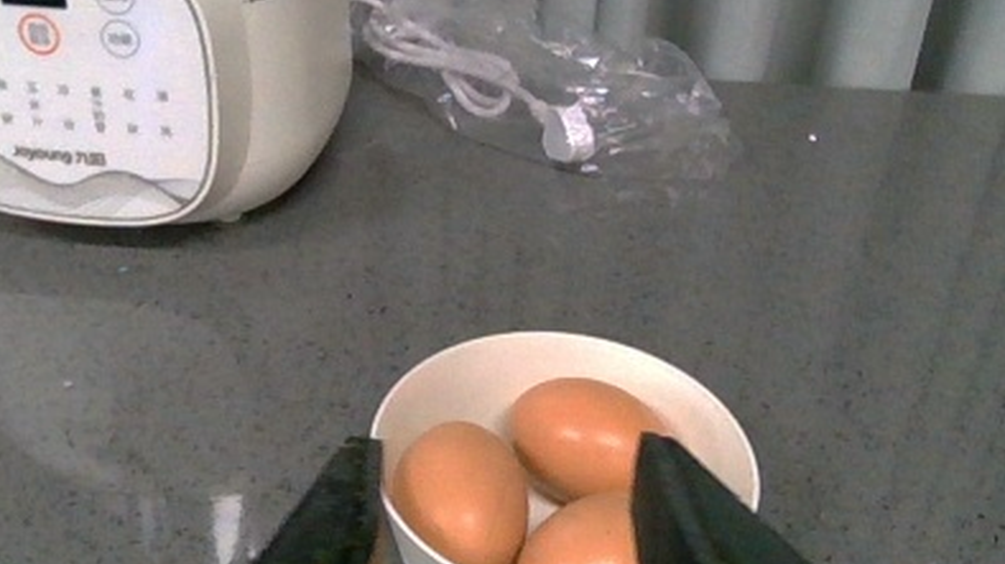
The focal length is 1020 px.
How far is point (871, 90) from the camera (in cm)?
69.0
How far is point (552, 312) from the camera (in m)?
0.459
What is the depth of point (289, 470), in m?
0.370
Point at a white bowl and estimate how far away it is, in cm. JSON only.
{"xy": [473, 378], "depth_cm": 35.4}
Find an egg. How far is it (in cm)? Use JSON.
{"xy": [457, 481], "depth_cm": 30.9}
